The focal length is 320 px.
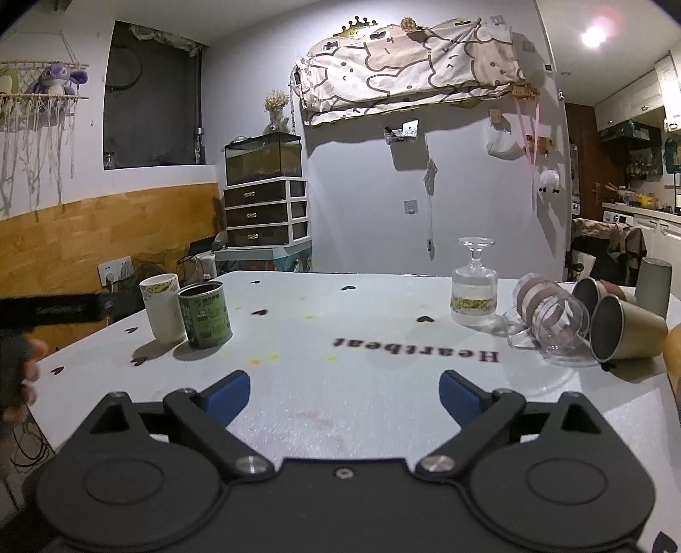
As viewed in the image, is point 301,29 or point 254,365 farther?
point 301,29

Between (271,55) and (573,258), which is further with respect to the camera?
(271,55)

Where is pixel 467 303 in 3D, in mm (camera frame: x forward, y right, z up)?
(433, 172, -10)

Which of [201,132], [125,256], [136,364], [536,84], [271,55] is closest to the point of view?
[136,364]

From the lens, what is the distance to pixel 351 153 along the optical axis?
4.086 ft

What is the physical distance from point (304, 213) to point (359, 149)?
0.370 meters

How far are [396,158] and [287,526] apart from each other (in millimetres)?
1309

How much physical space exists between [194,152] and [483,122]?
141.0cm

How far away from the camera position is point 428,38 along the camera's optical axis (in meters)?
0.937

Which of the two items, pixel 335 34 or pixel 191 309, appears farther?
pixel 335 34

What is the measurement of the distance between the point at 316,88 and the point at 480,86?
686mm

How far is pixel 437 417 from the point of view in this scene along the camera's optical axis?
0.263 m

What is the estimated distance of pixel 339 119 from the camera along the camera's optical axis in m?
1.177

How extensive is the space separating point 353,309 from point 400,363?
193mm

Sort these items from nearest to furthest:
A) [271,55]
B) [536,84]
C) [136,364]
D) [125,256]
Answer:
[136,364], [536,84], [125,256], [271,55]

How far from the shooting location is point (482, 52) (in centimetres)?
87.4

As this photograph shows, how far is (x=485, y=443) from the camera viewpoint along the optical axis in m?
0.061

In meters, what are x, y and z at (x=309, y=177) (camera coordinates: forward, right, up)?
(1.350, -0.171, 0.533)

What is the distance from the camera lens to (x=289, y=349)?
415 mm

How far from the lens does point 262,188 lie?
120.8cm

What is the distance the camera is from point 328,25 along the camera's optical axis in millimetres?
1065

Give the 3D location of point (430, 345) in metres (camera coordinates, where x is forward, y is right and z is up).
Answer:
(0.393, 0.107, -0.064)

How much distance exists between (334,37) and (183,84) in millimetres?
855
